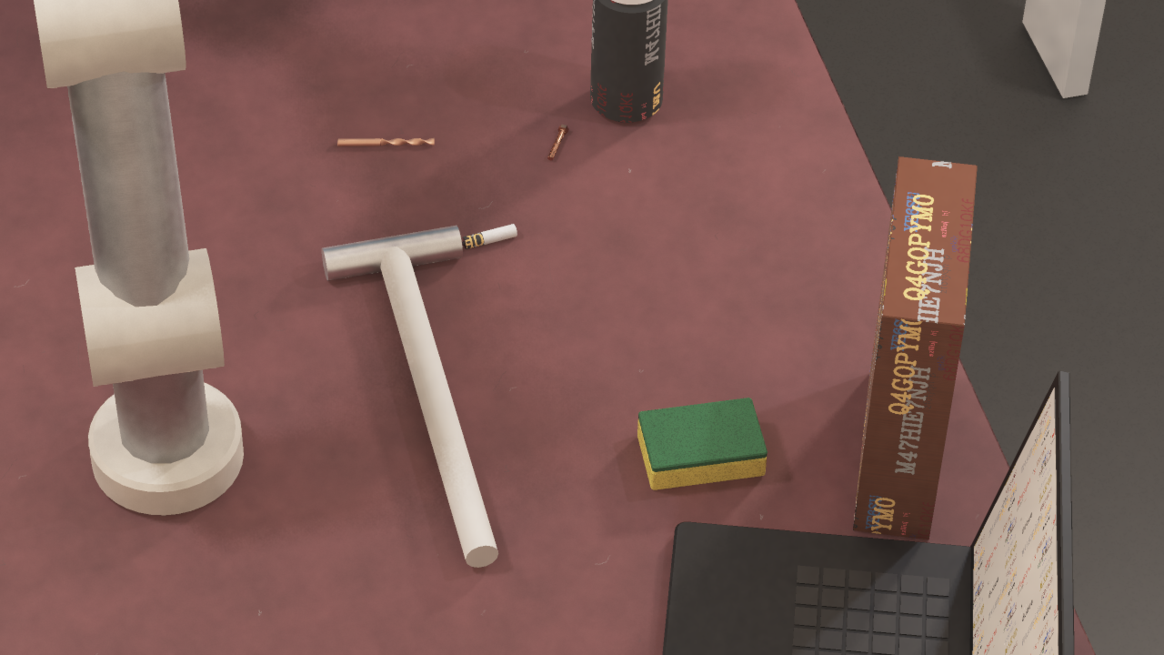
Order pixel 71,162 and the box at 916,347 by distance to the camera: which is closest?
box at 916,347
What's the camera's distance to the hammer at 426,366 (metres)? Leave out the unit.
2.30
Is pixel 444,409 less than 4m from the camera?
Yep.
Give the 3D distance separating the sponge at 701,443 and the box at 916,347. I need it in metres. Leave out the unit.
0.24
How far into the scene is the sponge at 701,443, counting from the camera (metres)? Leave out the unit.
2.24
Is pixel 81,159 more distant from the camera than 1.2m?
Yep.
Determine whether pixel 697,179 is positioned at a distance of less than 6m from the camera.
Yep.
